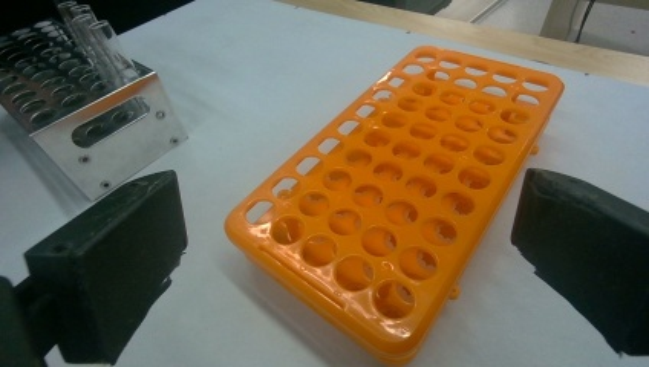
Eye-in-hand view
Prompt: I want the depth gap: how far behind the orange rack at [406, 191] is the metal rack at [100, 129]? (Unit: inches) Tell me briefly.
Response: Roughly 3.0 inches farther from the camera.

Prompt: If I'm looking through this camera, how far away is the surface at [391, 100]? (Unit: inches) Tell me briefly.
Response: Depth: 10.0 inches.

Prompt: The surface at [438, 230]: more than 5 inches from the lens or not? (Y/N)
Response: Y

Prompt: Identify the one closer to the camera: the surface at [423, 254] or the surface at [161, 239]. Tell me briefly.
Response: Looks like the surface at [161, 239].

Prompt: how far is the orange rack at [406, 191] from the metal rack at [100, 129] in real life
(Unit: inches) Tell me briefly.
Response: Around 9.8 inches, point to point.

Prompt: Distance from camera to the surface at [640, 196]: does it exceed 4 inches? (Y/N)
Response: Y

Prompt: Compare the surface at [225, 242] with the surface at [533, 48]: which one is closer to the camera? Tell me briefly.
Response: That's the surface at [225, 242].

